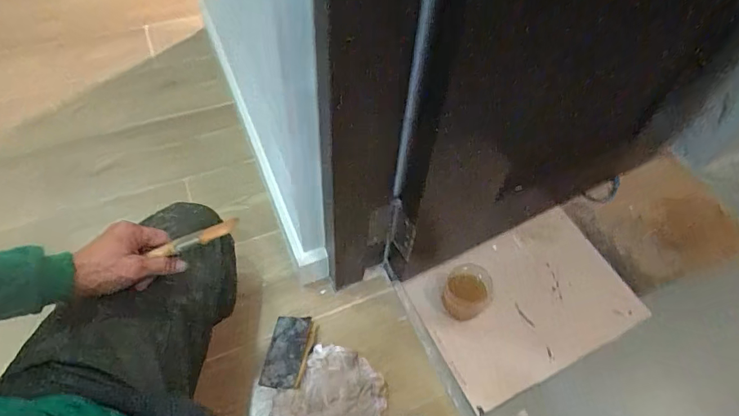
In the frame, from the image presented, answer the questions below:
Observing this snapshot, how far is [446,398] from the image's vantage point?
28.62 inches

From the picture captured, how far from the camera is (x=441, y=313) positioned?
0.805 m

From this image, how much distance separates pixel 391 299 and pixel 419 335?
0.079m

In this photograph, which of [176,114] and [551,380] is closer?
[551,380]

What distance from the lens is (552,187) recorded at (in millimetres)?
912

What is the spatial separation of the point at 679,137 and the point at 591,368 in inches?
26.63

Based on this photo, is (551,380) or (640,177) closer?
(551,380)

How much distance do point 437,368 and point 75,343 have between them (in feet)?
1.745

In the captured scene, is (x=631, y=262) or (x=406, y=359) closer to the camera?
(x=406, y=359)

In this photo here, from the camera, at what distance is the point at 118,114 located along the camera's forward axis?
114.7 cm

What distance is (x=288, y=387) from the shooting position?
2.312 ft

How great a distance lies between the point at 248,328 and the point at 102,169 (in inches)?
22.24

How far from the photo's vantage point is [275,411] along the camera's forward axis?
688 mm

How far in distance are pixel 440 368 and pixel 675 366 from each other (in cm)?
41.7

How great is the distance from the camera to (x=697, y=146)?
3.586 ft

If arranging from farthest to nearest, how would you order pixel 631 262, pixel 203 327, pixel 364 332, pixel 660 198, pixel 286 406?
pixel 660 198, pixel 631 262, pixel 364 332, pixel 286 406, pixel 203 327

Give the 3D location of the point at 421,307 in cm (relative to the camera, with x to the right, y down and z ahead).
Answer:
(9.5, 18.2, 81.2)

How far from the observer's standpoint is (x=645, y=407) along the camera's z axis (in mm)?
741

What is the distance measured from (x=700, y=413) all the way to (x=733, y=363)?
5.29 inches

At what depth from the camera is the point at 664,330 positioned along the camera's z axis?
818mm

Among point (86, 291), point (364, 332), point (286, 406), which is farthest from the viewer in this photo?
point (364, 332)

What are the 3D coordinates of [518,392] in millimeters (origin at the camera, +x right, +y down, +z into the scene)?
(248, 307, 741)

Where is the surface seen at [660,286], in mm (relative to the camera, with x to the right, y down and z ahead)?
(581, 156, 888)
